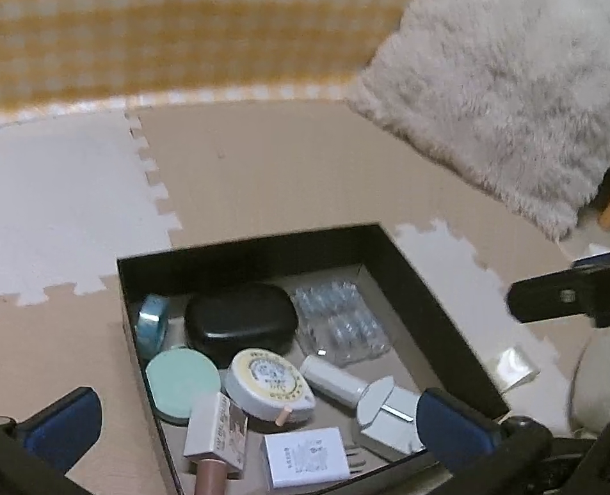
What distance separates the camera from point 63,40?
0.45 meters

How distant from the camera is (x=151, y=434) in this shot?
265 mm

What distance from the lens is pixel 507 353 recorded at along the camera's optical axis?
1.231 ft

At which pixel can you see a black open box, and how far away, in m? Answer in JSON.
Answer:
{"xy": [419, 290], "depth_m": 0.327}

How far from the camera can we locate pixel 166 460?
0.20 meters

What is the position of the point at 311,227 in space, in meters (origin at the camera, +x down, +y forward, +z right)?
(-0.019, 0.454, 0.006)

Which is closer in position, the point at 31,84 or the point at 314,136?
the point at 31,84

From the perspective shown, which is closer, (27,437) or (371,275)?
(27,437)

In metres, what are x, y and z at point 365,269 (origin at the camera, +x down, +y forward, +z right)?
(0.017, 0.382, 0.048)

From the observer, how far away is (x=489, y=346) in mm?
388

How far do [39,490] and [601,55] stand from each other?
63.1cm

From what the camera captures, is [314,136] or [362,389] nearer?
[362,389]

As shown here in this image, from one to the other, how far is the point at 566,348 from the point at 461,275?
0.427ft

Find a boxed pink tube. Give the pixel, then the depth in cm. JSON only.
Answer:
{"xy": [214, 438], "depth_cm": 24.1}

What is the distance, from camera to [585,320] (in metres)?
0.45

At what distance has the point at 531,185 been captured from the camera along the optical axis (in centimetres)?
54.8

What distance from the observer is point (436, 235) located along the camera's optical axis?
0.49 meters

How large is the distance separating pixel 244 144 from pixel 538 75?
36.3cm

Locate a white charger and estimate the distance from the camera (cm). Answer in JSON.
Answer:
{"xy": [308, 460], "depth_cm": 25.3}

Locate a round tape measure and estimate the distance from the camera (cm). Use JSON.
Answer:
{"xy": [270, 379], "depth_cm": 28.4}

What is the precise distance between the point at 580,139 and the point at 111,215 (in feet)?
1.76

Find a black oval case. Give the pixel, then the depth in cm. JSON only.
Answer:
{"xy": [240, 322], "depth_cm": 31.1}

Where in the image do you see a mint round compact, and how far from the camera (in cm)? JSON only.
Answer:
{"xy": [183, 382], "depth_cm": 28.2}
